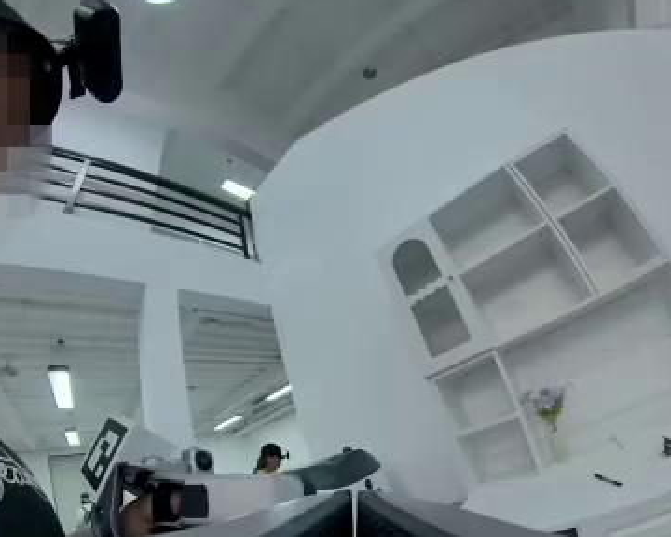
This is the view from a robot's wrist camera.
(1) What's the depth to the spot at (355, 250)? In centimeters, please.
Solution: Maybe 192.9 centimeters.
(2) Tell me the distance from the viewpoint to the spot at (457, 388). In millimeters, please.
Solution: It's roughly 1169 millimeters from the lens.
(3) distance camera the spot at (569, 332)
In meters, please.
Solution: About 0.944 meters.
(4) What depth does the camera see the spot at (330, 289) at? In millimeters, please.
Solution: It's roughly 1986 millimeters from the lens.
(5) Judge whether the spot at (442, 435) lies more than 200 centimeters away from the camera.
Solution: no
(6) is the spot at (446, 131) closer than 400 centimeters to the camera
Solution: yes
